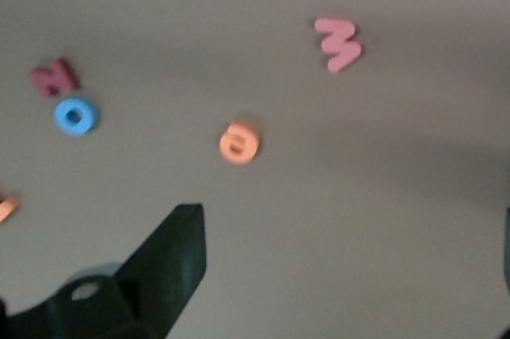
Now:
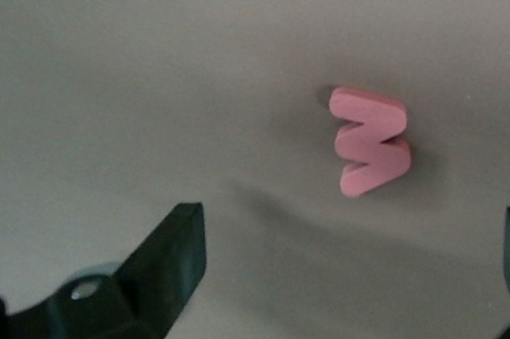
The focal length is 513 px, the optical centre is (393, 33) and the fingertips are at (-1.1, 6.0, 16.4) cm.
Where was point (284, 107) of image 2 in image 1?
[292, 31]
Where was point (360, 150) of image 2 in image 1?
[333, 47]
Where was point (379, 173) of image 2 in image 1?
[345, 58]
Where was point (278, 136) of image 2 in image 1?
[288, 48]
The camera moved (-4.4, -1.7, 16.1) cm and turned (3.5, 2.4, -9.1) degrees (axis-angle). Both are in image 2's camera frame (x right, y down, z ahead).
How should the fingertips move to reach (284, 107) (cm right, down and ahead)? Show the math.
Match in image 1: (292, 31)
Lens distortion: small
Without the rotation = (292, 31) rotated by (-3.5, -2.4, 9.1) degrees = (269, 45)
Parallax in y = 45 - 107 = -62 px
Pixels from centre = 45 - 33 = 12 px
Depth = (focal length * move down - pixels from centre * move ahead) / parallax = (513 * (-1.7) - 12 * 16.1) / (-62) = (-872.1 - 193.2) / (-62) = -1065.3 / (-62) = 17.2 cm
Right of the camera = (x - centre x) * depth / focal length = (284 - 393) * 17.2 / 513 = -3.7 cm
Down from the camera = (y - centre y) * depth / focal length = (107 - 33) * 17.2 / 513 = 2.5 cm
From the fingertips = (right, down, depth) - fingertips = (-3.7, 2.5, 17.2) - (-1.1, 6.0, 16.4) = (-2.6, -3.5, 0.8) cm
Between the fingers? no
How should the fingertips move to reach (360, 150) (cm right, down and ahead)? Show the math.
Match in image 1: (333, 47)
Lens distortion: small
Without the rotation = (333, 47) rotated by (-3.5, -2.4, 9.1) degrees = (307, 67)
Parallax in y = 67 - 150 = -83 px
Pixels from centre = 67 - 33 = 34 px
Depth = (focal length * move down - pixels from centre * move ahead) / parallax = (513 * (-1.7) - 34 * 16.1) / (-83) = (-872.1 - 547.4) / (-83) = -1419.5 / (-83) = 17.1 cm
Right of the camera = (x - centre x) * depth / focal length = (360 - 393) * 17.1 / 513 = -1.1 cm
Down from the camera = (y - centre y) * depth / focal length = (150 - 33) * 17.1 / 513 = 3.9 cm
From the fingertips = (right, down, depth) - fingertips = (-1.1, 3.9, 17.1) - (-1.1, 6.0, 16.4) = (0.0, -2.1, 0.7) cm
Between the fingers? no
